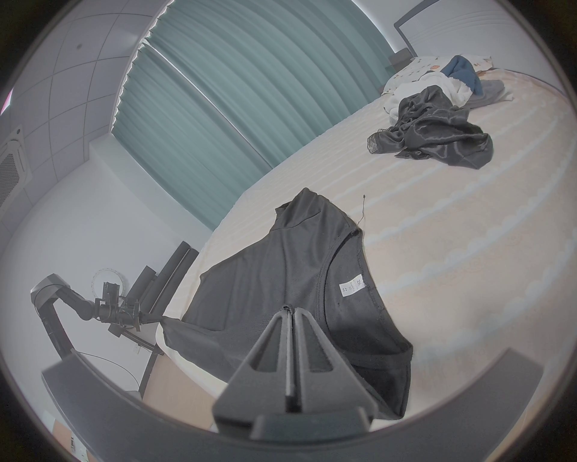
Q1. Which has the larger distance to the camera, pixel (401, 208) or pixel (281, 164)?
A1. Pixel (281, 164).

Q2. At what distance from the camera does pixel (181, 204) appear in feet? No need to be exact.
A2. 7 ft.

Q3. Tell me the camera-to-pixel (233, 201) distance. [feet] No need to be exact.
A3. 7 ft.

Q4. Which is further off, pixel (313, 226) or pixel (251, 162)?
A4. Pixel (251, 162).

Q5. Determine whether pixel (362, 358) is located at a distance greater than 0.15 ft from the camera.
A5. Yes.

